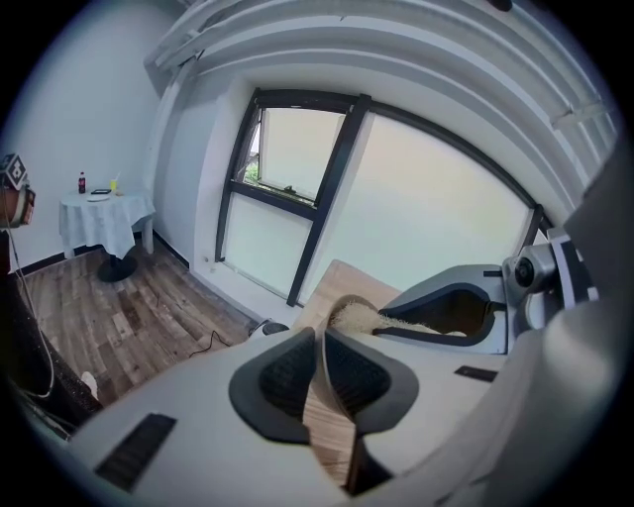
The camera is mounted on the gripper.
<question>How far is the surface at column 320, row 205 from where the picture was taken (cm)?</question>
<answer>around 94 centimetres</answer>
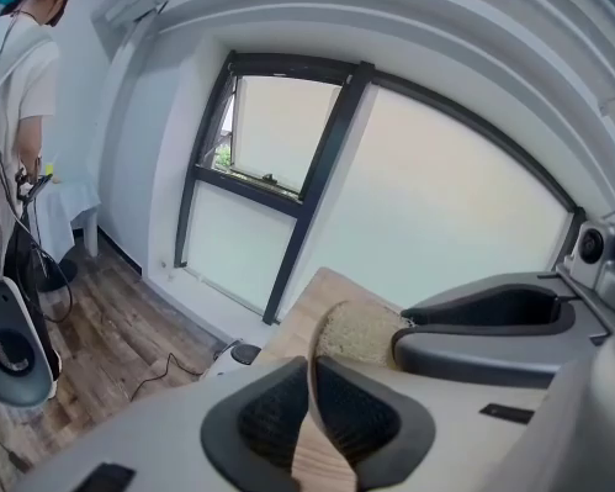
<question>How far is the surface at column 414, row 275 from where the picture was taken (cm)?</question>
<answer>around 98 centimetres</answer>
